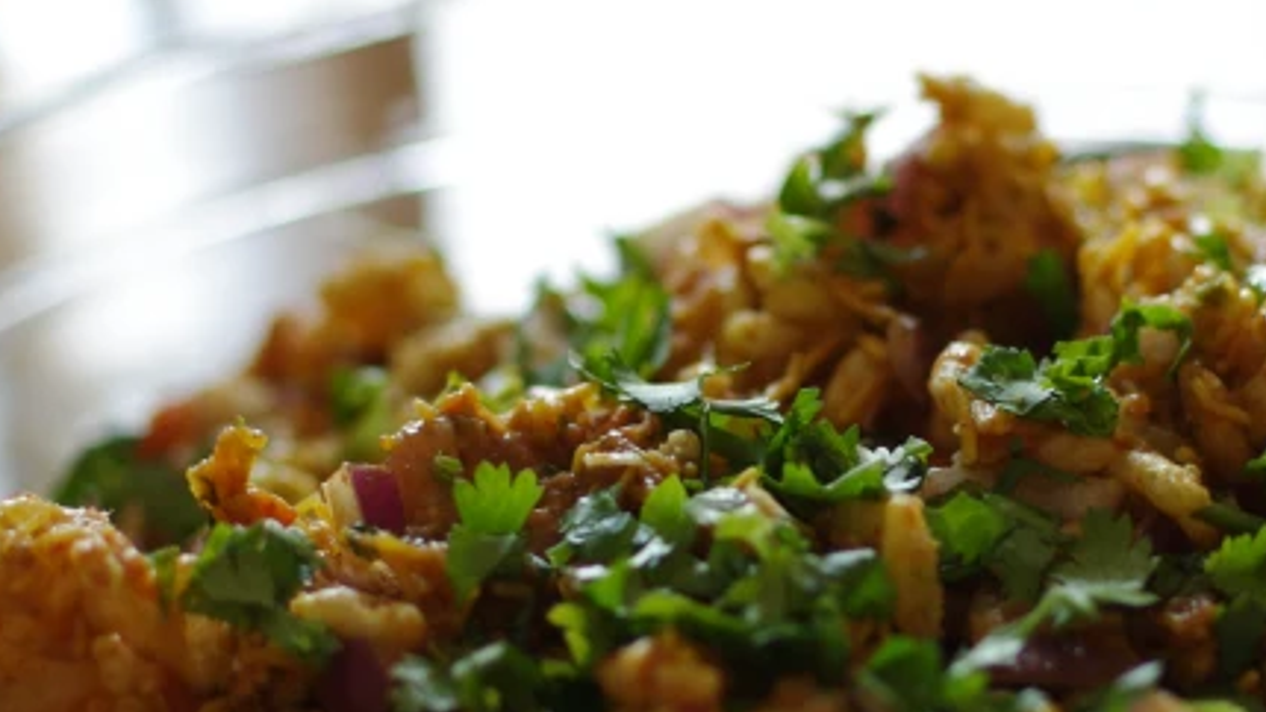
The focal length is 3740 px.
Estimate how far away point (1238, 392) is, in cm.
37.1
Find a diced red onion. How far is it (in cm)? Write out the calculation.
Position in the image: (1067, 663)
Edge pixels: (996, 672), (1137, 657)
Size in the image = √((1137 - 996)² + (672 - 657)²) = 142 px
True size ≈ 1.3 cm
Distance = focal length × true size / size in the image = 3740 × 1.3 / 142 = 34.2 cm
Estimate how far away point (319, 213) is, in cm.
50.7
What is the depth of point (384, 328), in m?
0.45
